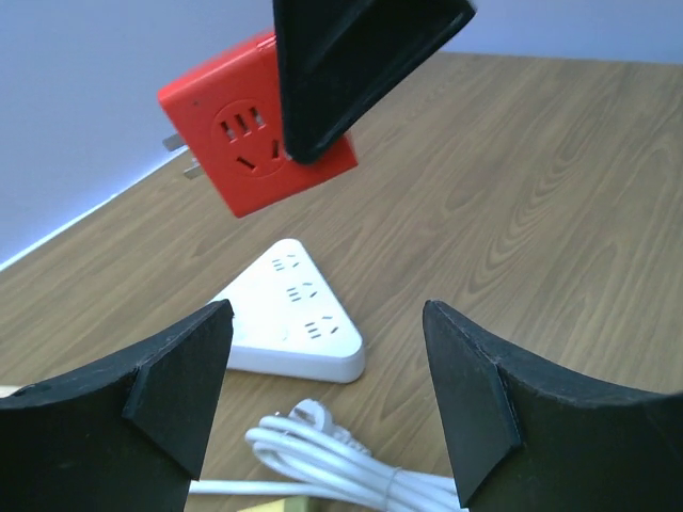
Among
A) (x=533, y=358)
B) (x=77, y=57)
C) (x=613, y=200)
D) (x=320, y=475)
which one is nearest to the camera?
(x=533, y=358)

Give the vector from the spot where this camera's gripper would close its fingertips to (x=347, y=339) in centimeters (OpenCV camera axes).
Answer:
(0.8, 3.9, 14.9)

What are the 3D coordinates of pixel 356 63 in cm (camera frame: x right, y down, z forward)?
(0.4, -6.6, 13.9)

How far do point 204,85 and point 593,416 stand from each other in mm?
154

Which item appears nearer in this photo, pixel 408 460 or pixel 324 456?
pixel 324 456

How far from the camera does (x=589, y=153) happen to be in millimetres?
431

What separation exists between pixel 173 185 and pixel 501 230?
44.2 centimetres

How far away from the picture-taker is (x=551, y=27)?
60.8cm

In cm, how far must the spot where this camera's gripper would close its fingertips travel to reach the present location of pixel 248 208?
6.1

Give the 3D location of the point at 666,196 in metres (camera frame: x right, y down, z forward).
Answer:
(0.285, -0.058, 0.366)

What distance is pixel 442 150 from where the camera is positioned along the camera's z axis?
49.5 centimetres

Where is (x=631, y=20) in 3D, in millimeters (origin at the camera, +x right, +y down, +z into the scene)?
(379, -319, 546)

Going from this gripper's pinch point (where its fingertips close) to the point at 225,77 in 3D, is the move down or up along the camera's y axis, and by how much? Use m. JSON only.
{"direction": "up", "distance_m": 0.083}

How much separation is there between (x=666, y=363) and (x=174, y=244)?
1.524ft

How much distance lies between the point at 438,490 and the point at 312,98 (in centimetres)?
20.2

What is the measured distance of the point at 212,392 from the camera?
129 millimetres

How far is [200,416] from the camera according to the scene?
0.118 metres

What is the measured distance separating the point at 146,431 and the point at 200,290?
13.53 inches

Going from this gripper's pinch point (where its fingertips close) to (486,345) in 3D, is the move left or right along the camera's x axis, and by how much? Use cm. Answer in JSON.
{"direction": "right", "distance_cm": 3.9}

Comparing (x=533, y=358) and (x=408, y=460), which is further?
(x=408, y=460)

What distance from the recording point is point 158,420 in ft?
0.302

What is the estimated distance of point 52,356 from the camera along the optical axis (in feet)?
1.294

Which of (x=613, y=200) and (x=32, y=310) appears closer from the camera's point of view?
(x=613, y=200)

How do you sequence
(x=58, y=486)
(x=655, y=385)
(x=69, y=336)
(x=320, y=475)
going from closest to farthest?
(x=58, y=486)
(x=320, y=475)
(x=655, y=385)
(x=69, y=336)

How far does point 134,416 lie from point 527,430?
73 mm

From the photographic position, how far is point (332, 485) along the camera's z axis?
9.04 inches

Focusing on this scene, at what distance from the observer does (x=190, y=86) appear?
0.151 metres
